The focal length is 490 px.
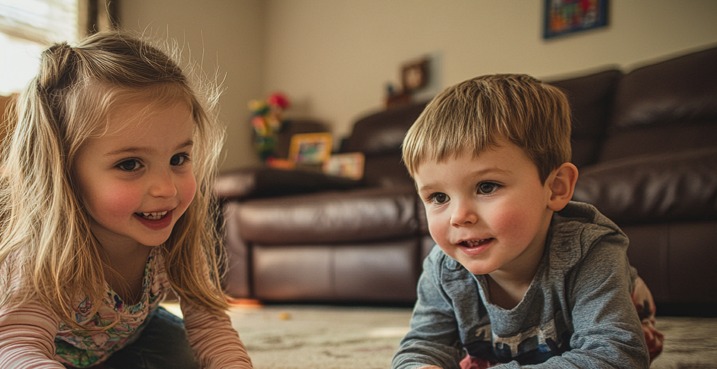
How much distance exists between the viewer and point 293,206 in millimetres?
1855

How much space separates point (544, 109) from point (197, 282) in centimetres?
61

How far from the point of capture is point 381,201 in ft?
5.55

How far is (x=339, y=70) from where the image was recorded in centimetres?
371

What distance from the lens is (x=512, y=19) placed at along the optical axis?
2764 mm

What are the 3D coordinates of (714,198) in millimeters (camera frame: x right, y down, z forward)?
(878, 35, 1207)

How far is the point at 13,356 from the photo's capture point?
558 millimetres

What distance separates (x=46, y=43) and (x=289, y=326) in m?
0.92

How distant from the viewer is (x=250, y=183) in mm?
1956

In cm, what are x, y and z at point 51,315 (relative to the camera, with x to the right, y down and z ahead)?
(-40, 17, 63)

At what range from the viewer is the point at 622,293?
627mm

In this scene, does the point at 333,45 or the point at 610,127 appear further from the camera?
the point at 333,45

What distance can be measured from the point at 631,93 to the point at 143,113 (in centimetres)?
193

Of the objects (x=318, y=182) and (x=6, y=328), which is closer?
(x=6, y=328)

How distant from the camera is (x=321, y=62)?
386 cm

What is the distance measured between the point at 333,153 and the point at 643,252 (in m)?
2.04

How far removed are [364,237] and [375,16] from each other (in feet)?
7.36

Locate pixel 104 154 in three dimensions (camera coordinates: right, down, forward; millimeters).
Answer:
(-339, -41, 656)

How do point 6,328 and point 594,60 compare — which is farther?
point 594,60

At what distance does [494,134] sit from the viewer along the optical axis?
25.7 inches

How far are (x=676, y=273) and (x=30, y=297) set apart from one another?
1.40 meters

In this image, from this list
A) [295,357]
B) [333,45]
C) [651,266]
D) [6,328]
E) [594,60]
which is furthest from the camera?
[333,45]

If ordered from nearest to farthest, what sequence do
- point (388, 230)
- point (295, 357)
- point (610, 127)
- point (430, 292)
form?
point (430, 292) → point (295, 357) → point (388, 230) → point (610, 127)
